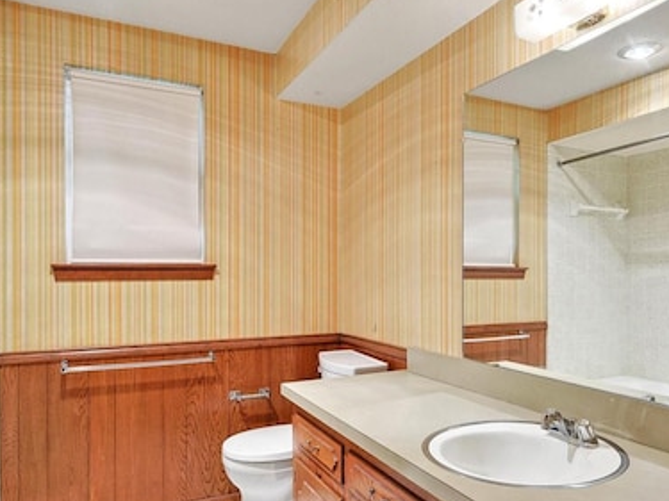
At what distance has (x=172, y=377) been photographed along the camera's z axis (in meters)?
2.84

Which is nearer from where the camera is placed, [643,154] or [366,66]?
[643,154]

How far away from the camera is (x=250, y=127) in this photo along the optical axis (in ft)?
10.0

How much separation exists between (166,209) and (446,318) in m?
1.56

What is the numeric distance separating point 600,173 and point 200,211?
203 centimetres

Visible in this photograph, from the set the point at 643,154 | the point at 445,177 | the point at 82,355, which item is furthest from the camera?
the point at 82,355

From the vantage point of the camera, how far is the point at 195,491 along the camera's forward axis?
2857 mm

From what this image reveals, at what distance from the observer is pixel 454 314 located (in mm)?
2124

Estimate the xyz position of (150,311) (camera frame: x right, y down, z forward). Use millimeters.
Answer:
(-904, 308, 2819)

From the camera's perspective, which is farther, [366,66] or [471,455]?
[366,66]

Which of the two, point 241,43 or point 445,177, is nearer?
point 445,177

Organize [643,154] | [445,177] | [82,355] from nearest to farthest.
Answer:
[643,154] → [445,177] → [82,355]

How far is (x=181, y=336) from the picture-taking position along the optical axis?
2872mm

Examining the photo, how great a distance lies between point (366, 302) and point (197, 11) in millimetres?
1622

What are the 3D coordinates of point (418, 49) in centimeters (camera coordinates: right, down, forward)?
(37, -86, 234)

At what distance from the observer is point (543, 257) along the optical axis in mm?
1738

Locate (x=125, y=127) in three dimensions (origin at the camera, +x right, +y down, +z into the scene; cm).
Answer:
(-101, -60, 282)

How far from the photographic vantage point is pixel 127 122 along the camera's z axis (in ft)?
9.28

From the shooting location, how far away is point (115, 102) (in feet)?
9.20

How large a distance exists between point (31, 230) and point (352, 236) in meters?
1.54

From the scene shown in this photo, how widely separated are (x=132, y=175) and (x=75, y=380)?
1.02 meters

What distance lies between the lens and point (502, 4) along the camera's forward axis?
189 cm

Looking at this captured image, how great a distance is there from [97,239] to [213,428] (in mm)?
1118
